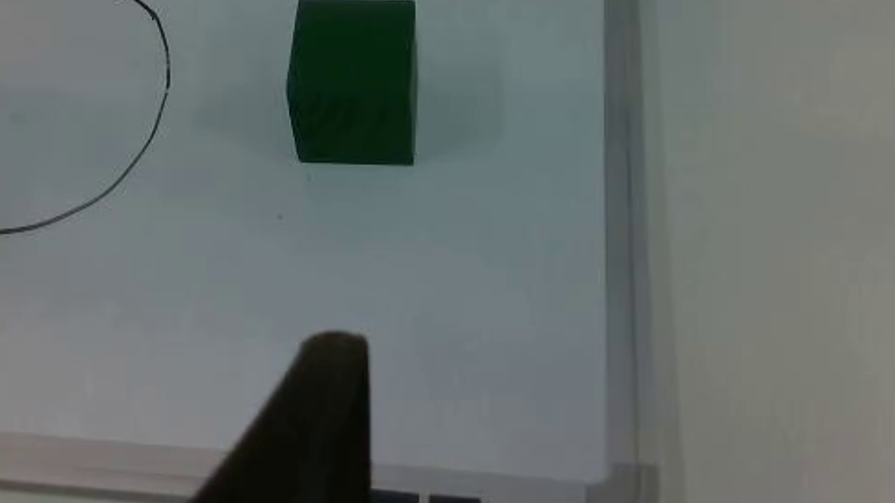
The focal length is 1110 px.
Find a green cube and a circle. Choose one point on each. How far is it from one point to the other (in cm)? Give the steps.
Green cube: pixel (352, 61), depth ≈ 43.6 cm
Circle: pixel (30, 86), depth ≈ 50.4 cm
Gap across the image ≈ 14.9 cm
Depth gap = 50.4 - 43.6 = 6.8 cm
Straight-line distance = √(gap across the image² + depth gap²) = √(14.9² + 6.8²) = 16.4 cm
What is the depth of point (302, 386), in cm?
10.3
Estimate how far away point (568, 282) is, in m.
0.43
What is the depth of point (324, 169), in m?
0.47
